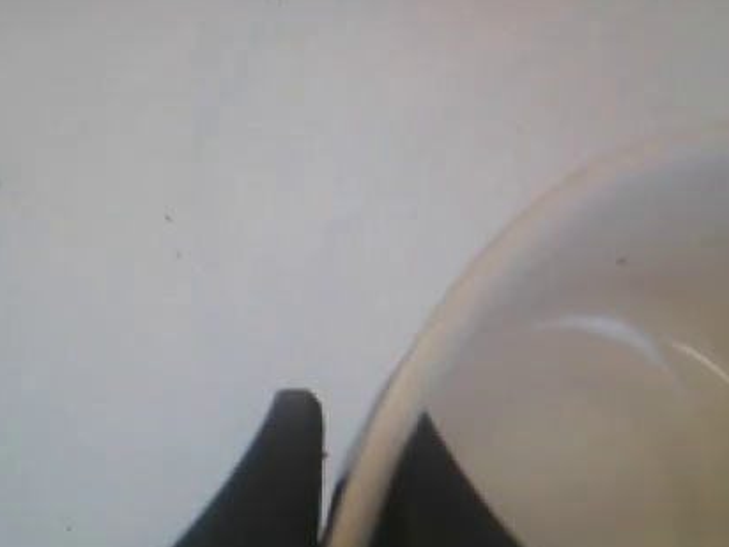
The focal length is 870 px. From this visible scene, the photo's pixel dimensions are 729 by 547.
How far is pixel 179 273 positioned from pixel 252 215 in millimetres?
26

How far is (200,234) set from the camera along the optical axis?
248 mm

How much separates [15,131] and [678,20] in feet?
0.641

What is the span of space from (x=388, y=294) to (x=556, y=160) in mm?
65

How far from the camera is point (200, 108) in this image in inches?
9.65

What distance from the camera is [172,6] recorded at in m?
0.242

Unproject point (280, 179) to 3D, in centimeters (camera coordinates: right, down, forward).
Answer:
(-2.4, -2.7, 25.0)

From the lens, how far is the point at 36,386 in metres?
0.246

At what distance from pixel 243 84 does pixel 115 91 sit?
3.5 centimetres

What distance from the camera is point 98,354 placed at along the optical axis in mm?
248

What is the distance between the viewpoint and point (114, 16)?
240mm

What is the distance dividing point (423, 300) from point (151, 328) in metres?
0.080

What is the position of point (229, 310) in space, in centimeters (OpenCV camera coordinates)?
(-3.9, 1.1, 25.1)

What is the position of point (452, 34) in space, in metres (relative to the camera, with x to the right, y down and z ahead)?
(0.025, -0.070, 0.254)

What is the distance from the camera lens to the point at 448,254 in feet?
0.850

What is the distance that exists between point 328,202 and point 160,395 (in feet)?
0.242

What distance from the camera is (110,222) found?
0.801 ft

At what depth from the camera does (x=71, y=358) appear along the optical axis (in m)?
0.247
